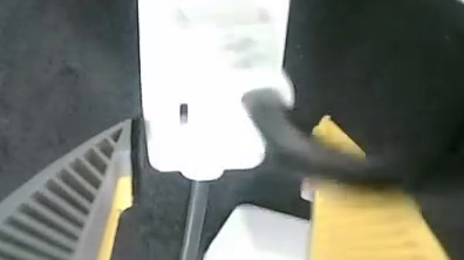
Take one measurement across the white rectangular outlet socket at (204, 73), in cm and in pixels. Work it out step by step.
Actual size: about 2.9 cm
Endpoints: (140, 75), (283, 71)
Size in the image = sqrt((283 - 140)^2 + (75 - 71)^2) = 143 px
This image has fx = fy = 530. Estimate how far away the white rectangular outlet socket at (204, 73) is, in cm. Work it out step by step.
Distance from the camera = focal length * actual size / size in the image = 530 * 2.9 / 143 = 10.7 cm
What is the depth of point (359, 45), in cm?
13.0
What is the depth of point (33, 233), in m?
0.090
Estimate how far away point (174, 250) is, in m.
0.167
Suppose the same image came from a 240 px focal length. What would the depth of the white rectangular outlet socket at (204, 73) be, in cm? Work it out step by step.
Distance from the camera = focal length * actual size / size in the image = 240 * 2.9 / 143 = 4.9 cm
